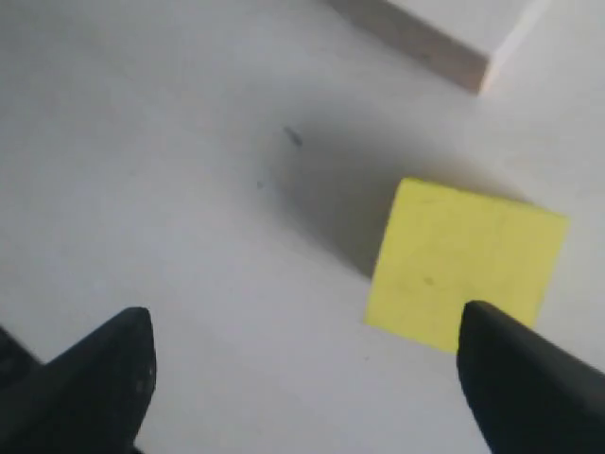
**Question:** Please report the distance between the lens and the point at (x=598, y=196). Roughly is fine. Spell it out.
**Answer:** eight inches

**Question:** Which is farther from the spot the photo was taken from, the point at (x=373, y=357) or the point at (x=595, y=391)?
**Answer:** the point at (x=373, y=357)

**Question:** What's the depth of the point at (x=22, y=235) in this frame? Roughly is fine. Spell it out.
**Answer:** thirteen inches

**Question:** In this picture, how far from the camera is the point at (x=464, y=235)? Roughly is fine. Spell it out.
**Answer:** seven inches

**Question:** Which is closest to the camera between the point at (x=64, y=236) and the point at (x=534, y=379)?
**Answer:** the point at (x=534, y=379)

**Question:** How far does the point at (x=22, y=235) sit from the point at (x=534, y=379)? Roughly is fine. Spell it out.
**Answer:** thirteen inches

